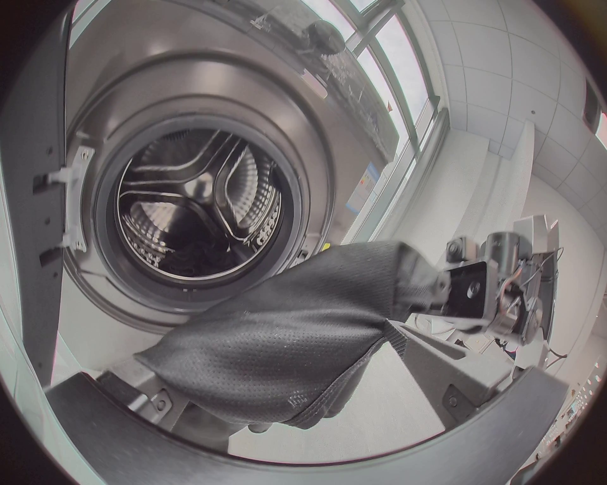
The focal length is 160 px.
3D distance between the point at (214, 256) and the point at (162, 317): 0.185 metres
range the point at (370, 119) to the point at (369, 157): 0.078 metres
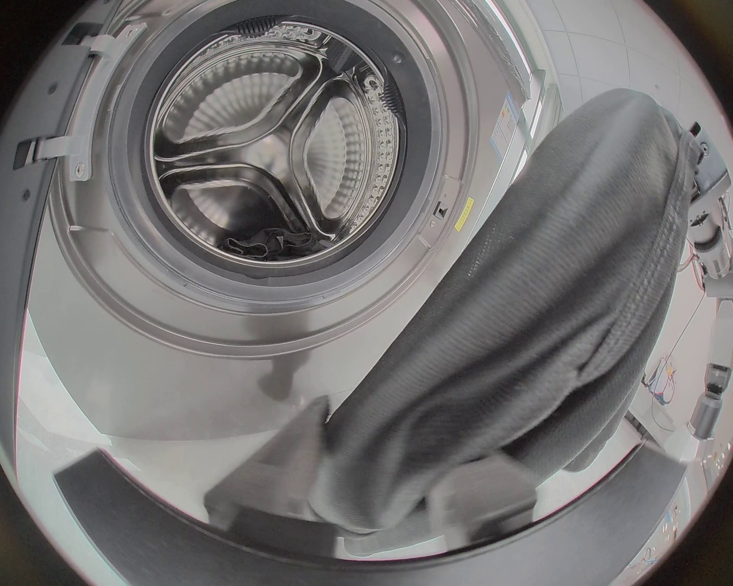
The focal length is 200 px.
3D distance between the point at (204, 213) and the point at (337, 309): 0.361 metres
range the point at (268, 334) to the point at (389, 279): 0.173 metres
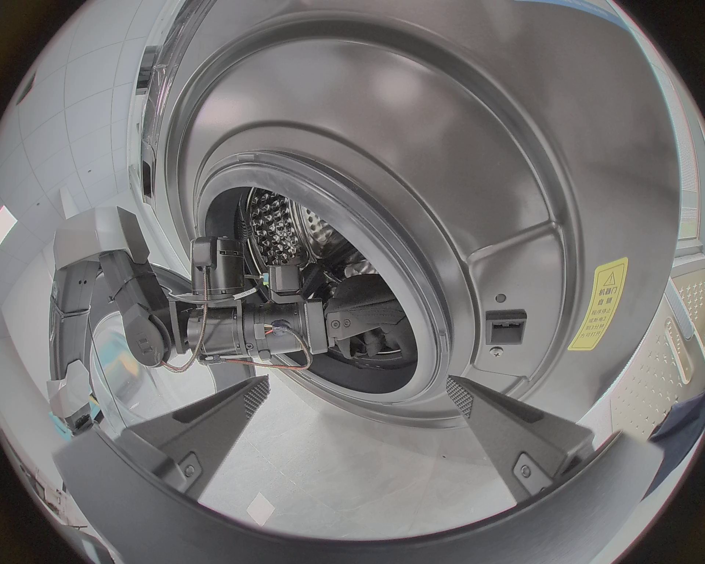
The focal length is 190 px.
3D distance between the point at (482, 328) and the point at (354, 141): 0.115 metres
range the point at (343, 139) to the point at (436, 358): 0.140 metres
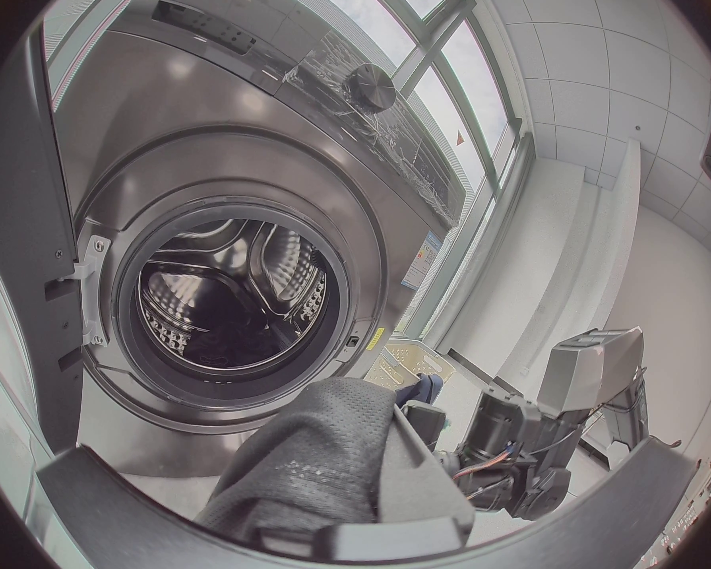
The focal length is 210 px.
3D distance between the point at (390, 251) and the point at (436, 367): 0.803 metres
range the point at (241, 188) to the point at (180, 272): 0.373 metres
